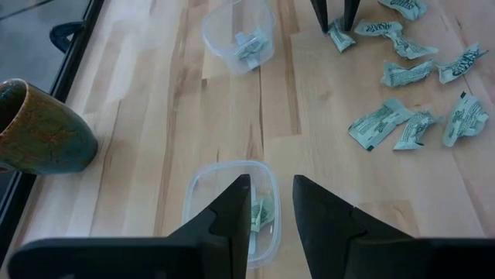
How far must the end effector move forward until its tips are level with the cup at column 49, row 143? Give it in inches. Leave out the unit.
6.7
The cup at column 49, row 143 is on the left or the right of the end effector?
left
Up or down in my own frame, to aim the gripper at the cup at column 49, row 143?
down
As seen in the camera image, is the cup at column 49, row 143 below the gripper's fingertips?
no
